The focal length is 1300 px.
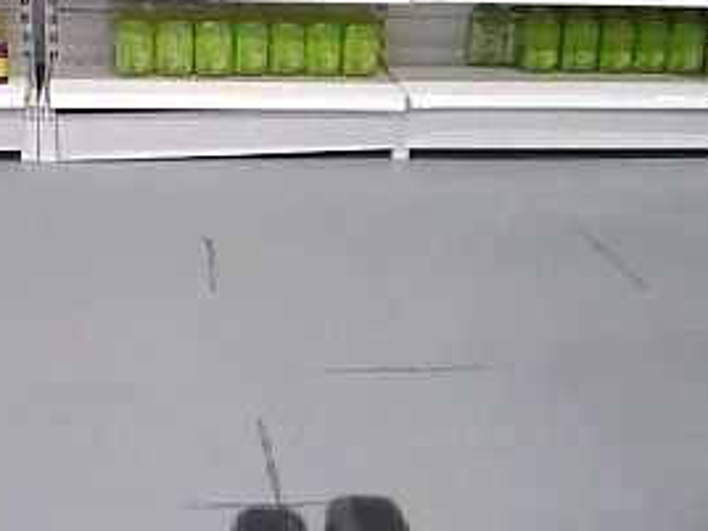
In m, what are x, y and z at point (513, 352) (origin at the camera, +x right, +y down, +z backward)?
(0.282, 0.154, -2.306)

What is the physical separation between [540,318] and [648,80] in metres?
1.33

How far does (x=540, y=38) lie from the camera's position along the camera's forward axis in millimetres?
3492

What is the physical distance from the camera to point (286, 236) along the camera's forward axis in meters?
2.77

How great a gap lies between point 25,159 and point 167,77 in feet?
1.40

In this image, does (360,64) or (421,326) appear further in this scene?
(360,64)

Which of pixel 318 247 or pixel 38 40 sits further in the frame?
pixel 38 40

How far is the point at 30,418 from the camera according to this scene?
1.99m

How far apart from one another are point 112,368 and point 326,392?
14.17 inches

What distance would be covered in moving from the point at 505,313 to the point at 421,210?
555 mm

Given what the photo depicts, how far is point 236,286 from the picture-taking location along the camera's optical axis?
2498mm

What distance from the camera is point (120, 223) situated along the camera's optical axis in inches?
109.46

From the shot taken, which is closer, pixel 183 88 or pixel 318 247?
pixel 318 247

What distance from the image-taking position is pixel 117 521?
5.755 ft

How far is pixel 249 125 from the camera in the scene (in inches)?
125.84

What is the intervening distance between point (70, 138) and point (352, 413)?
1.37 metres

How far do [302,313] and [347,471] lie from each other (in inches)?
21.78

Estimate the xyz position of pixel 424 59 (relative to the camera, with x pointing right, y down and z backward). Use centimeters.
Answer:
(19.5, -57.0, -361.9)

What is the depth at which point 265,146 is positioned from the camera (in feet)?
10.59

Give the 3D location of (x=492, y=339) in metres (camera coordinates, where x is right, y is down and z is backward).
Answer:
(0.249, 0.133, -2.348)

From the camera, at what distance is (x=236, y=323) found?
2346 millimetres

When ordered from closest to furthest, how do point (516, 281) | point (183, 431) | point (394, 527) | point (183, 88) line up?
point (394, 527)
point (183, 431)
point (516, 281)
point (183, 88)

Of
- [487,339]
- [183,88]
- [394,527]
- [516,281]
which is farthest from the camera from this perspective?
[183,88]
